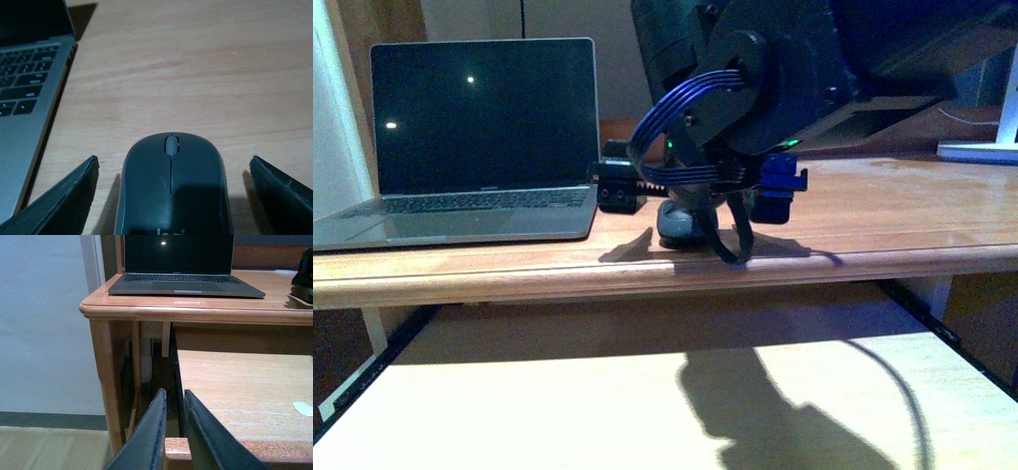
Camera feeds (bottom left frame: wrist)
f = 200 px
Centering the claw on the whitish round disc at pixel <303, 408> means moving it 17.6 cm right and 11.0 cm down.
